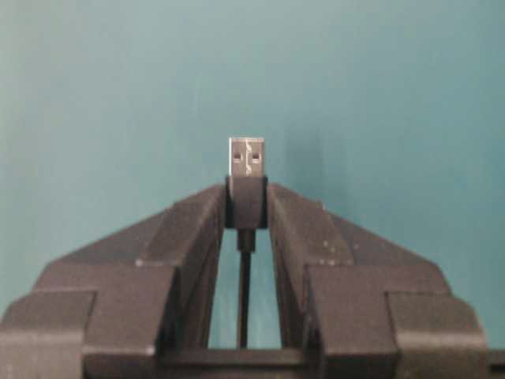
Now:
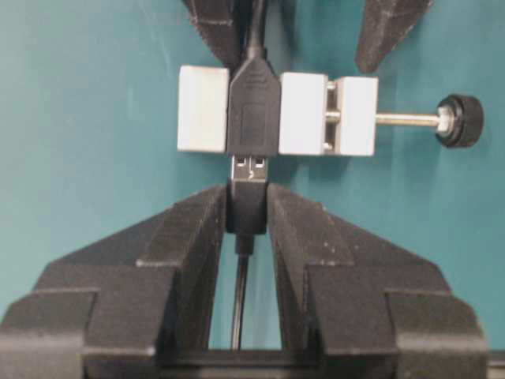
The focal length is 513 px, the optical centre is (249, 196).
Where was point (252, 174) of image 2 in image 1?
moved
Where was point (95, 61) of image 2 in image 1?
out of view
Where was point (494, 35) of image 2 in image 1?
out of view
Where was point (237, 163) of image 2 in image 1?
moved
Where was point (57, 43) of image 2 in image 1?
out of view
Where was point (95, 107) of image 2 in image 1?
out of view
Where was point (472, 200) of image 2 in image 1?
out of view
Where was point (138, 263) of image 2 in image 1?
on the gripper
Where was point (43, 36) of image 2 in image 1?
out of view
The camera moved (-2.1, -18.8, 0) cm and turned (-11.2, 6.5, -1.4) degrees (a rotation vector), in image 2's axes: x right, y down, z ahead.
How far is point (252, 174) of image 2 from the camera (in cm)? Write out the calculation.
Match in image 1: it moved, so can't triangulate
Depth by eye ≈ 16.9 cm
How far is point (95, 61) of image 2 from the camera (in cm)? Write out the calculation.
Match in image 1: out of view, so can't triangulate
Depth by eye ≈ 17.6 cm
